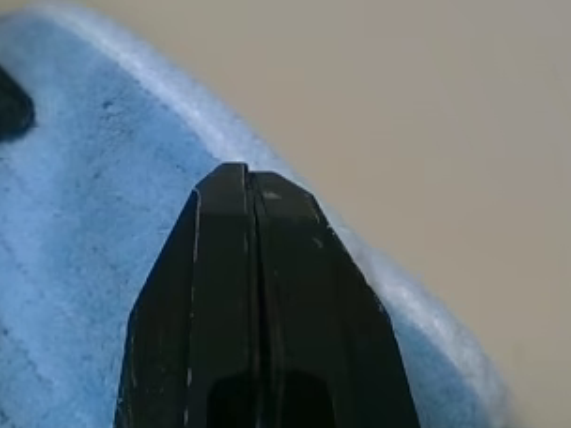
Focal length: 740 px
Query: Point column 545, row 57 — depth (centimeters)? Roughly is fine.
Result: Depth: 26 centimeters.
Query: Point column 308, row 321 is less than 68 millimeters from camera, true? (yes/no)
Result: no
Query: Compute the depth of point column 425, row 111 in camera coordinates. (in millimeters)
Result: About 237 millimeters.
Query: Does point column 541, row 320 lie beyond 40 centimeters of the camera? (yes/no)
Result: no
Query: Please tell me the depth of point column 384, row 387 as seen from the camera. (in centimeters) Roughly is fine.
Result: Around 8 centimeters.
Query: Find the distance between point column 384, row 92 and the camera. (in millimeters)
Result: The depth is 239 millimeters.
